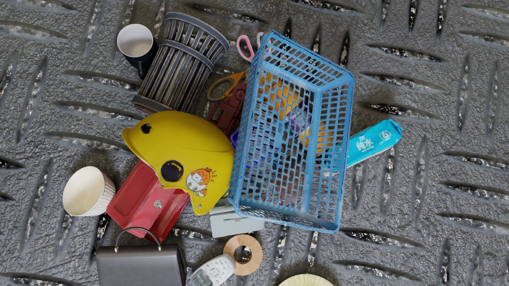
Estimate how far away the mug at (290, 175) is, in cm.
87.0
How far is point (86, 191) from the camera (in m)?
0.809
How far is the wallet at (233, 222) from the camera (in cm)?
84.4
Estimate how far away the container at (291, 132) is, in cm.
75.4
